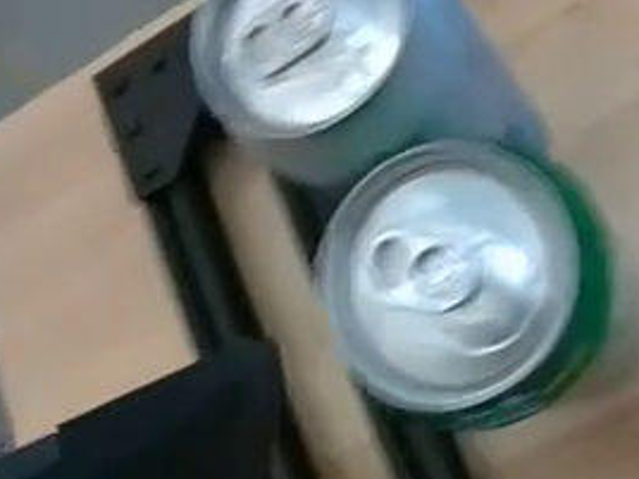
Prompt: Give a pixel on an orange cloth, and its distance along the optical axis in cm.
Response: Not in frame.

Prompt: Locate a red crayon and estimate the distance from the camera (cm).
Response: Not in frame.

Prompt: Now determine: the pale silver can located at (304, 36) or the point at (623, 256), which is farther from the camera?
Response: The point at (623, 256).

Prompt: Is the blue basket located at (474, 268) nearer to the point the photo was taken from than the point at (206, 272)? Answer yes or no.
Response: No blue basket in this image.

